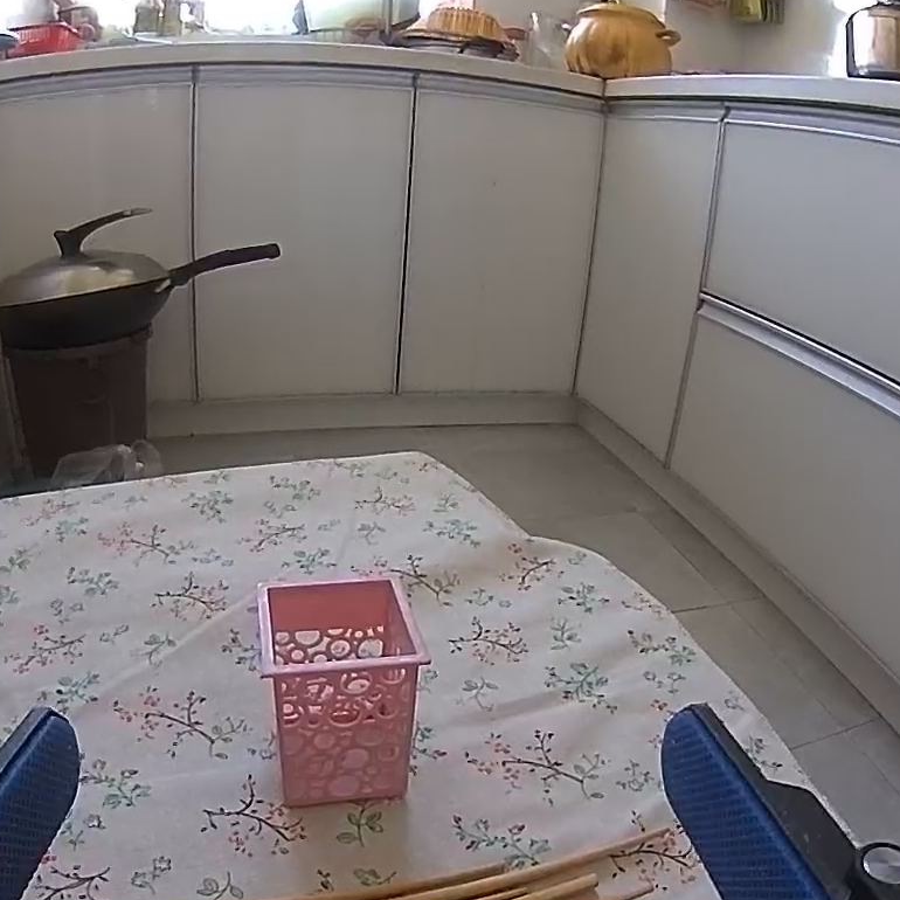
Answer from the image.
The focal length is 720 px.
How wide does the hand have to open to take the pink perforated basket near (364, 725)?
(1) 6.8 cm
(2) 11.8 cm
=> 1
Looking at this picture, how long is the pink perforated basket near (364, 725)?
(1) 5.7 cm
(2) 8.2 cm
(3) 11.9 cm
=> 3
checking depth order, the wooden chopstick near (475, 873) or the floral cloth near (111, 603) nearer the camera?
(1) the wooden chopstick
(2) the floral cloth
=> 1
